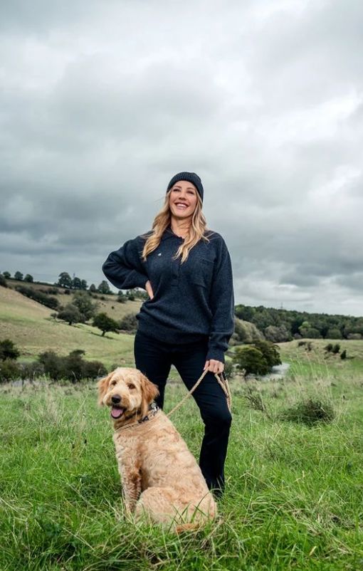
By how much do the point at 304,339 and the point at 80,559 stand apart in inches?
1987

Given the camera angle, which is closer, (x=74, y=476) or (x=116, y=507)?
(x=116, y=507)

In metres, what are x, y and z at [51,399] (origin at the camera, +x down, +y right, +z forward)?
(1.97, -2.24, 8.30)

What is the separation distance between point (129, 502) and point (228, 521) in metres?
0.89

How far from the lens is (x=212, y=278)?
466cm

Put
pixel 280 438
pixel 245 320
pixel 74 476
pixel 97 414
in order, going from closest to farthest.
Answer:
pixel 74 476, pixel 280 438, pixel 97 414, pixel 245 320

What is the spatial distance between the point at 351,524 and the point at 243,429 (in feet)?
12.1

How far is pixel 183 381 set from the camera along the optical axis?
4.67 meters

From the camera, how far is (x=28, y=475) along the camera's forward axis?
4.86 metres

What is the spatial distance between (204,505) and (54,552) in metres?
1.06

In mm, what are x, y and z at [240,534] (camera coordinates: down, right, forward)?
(1679, 396, 3248)

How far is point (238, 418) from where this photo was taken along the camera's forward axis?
9.09 m

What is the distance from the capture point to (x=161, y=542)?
9.93ft

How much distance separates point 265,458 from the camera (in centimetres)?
570

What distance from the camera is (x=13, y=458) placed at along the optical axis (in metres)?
5.61

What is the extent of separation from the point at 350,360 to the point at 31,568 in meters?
41.2

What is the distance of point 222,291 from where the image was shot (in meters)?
4.61

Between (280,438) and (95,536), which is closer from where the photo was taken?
(95,536)

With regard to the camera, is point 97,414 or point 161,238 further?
point 97,414

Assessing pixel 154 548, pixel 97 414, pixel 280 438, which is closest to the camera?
pixel 154 548

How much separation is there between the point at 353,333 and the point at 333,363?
25.5 metres

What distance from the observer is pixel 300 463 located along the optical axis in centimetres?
554

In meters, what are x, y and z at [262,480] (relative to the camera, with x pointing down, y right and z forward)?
(1.85, 0.77, 4.55)
